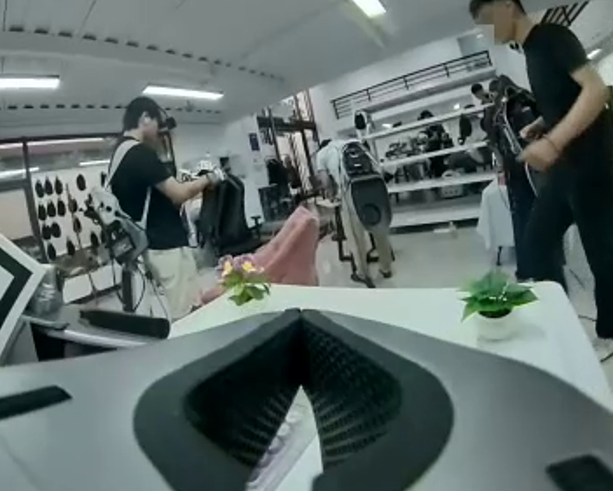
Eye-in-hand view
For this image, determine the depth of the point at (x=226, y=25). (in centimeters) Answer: Seen from the camera, the point at (x=226, y=25) lies at a depth of 215.7 centimeters.
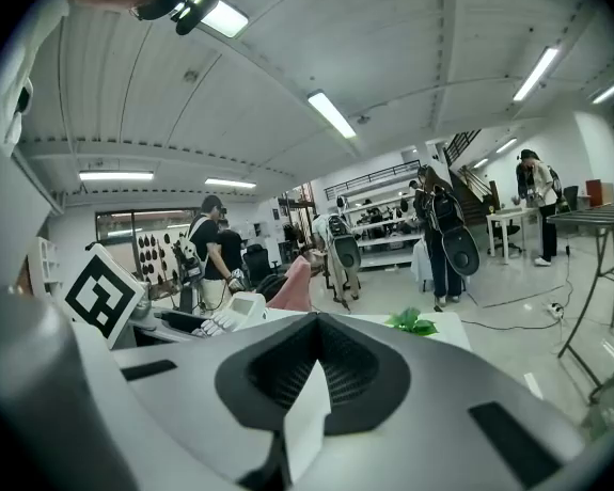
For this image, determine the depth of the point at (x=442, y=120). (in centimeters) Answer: Seen from the camera, the point at (x=442, y=120) lies at a depth of 215.9 centimeters.
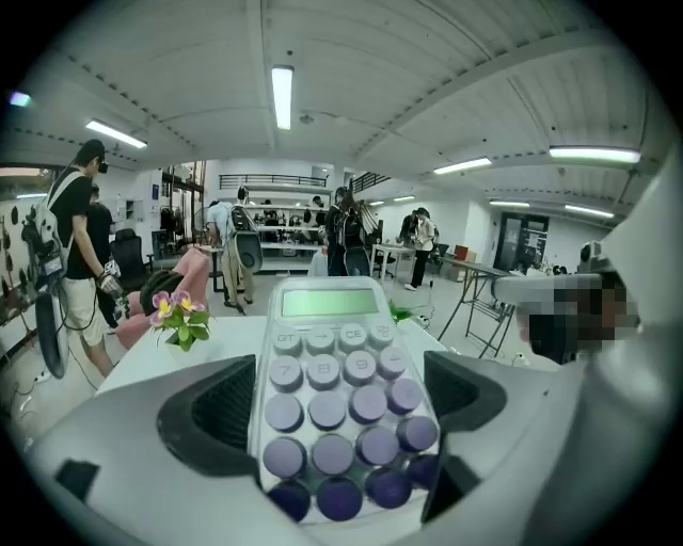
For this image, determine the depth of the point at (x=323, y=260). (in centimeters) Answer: Seen from the camera, the point at (x=323, y=260) lies at a depth of 227.0 centimeters.
